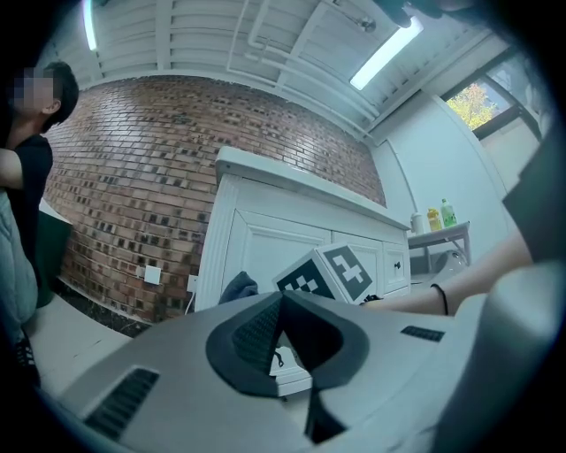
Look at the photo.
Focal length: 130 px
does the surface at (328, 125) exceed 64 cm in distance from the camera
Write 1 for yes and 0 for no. 1
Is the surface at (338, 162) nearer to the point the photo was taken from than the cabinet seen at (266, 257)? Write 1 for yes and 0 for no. 0
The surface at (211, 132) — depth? 88.2 cm
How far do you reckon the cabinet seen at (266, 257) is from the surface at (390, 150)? 250.1 cm
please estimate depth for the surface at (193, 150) 79.2 cm
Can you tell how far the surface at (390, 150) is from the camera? 160.4 cm
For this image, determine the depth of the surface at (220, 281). 25.9 cm
